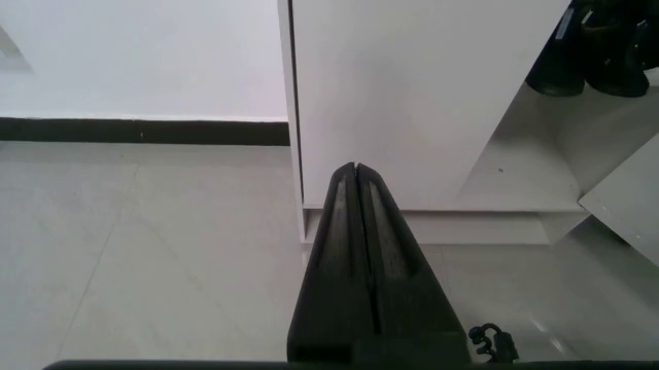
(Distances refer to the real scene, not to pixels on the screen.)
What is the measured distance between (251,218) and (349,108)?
0.316 meters

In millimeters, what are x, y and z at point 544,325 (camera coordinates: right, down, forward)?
(321, 200, 483)

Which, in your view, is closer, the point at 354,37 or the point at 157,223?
the point at 354,37

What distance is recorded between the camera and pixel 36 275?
496 mm

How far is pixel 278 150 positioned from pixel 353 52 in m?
0.394

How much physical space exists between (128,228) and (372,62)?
48.2cm

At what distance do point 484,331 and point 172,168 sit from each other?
581 millimetres

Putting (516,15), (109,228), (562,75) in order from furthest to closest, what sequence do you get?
(109,228) > (562,75) > (516,15)

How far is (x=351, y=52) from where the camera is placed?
0.267 meters

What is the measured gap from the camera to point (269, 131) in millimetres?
620

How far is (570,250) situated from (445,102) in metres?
0.429

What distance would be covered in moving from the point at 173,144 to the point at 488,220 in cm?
59.0

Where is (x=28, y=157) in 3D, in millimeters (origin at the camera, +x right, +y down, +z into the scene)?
(-553, -60, 615)

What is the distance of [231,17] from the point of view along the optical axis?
46.6 cm

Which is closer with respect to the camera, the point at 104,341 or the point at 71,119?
the point at 104,341

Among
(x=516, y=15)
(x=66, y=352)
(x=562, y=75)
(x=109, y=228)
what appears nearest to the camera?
(x=516, y=15)

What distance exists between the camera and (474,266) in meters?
0.531

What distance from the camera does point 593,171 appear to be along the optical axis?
437 mm

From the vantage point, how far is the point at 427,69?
280 mm

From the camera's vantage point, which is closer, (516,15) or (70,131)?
(516,15)

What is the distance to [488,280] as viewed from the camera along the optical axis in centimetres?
51.9

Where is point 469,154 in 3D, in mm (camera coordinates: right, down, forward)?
(158, -39, 366)

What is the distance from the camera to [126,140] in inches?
24.75
